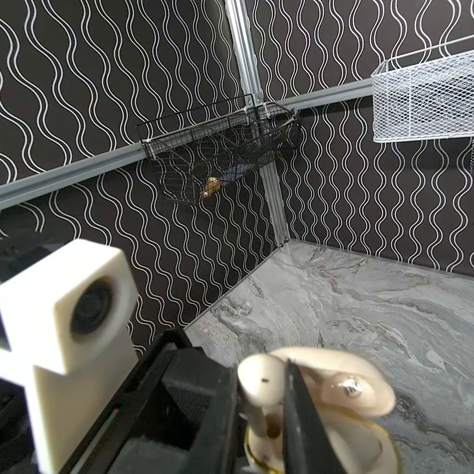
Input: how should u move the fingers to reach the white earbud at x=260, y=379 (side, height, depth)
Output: 0 centimeters to the right / 1 centimeter up / 1 centimeter back
